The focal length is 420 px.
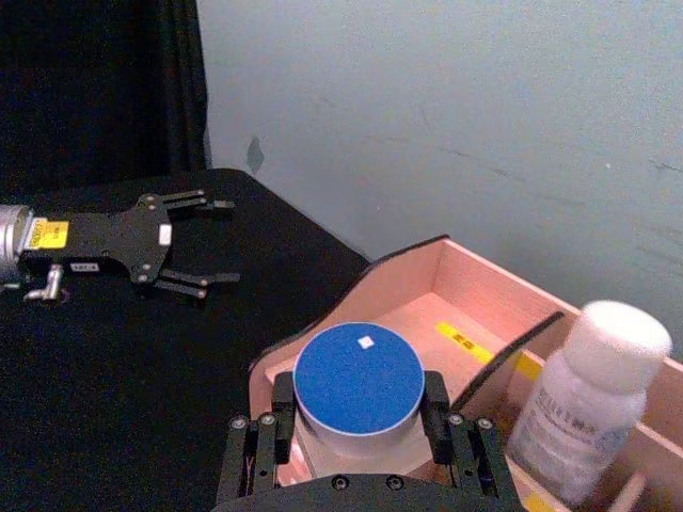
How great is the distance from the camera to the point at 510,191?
38.7 centimetres

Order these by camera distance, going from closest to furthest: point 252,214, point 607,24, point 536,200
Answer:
1. point 607,24
2. point 536,200
3. point 252,214

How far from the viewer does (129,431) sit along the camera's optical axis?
328mm

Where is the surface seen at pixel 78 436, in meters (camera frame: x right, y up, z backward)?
(-0.202, -0.140, -0.322)

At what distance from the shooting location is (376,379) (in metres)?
0.148

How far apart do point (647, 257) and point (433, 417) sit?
0.267m

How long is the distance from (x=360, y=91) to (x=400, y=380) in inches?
17.34

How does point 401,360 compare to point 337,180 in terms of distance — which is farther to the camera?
point 337,180

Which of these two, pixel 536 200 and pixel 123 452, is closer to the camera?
pixel 123 452

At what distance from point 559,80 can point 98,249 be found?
373 millimetres

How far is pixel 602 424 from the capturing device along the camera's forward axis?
7.18 inches

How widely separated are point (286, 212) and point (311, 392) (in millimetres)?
560

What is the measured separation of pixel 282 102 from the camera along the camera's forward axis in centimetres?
66.1

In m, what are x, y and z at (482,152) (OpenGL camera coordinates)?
(0.137, 0.100, -0.400)

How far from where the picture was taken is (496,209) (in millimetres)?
405

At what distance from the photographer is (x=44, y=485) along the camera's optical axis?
0.289 m

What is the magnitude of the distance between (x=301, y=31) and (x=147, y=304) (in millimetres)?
413

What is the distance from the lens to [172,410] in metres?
0.348

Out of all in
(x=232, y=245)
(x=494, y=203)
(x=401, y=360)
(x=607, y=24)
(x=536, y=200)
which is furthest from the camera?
(x=232, y=245)

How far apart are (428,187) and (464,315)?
170 mm

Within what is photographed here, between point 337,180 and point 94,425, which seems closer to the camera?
point 94,425

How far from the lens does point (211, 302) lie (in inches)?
18.64

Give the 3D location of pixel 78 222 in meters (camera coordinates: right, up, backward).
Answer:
(-0.195, 0.025, -0.313)
